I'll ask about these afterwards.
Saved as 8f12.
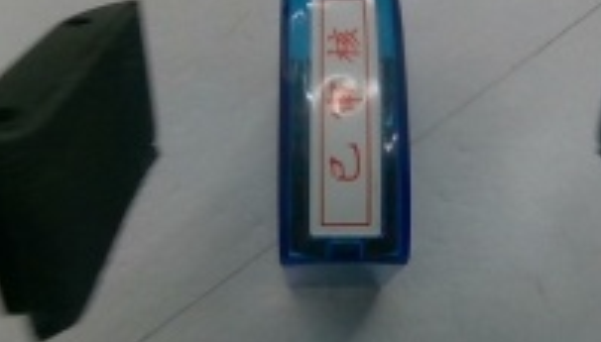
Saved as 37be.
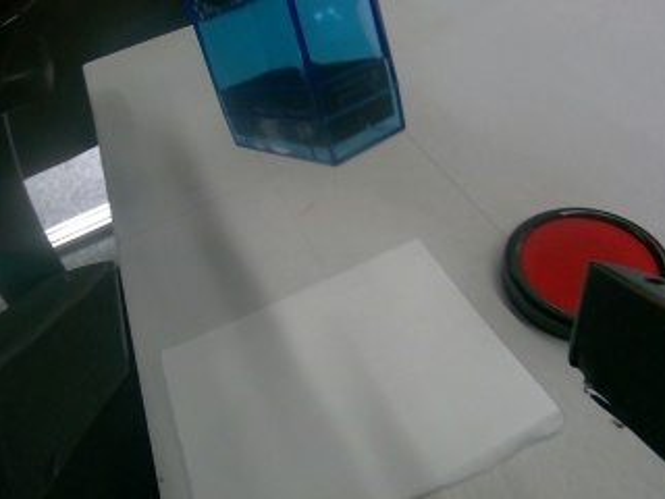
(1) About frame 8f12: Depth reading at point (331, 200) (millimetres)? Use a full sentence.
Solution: The estimated depth of point (331, 200) from the camera is 93 mm.
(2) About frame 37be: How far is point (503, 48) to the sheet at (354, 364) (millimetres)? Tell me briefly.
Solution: Straight-line distance, point (503, 48) to the sheet at (354, 364): 267 mm.
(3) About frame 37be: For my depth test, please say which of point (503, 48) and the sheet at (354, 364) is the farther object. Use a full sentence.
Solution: Of point (503, 48) and the sheet at (354, 364), the more remote from the camera is point (503, 48).
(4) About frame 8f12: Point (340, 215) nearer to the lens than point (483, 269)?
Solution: Yes.
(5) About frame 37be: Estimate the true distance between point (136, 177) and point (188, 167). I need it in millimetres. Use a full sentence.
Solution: The straight-line distance between point (136, 177) and point (188, 167) is 38 mm.
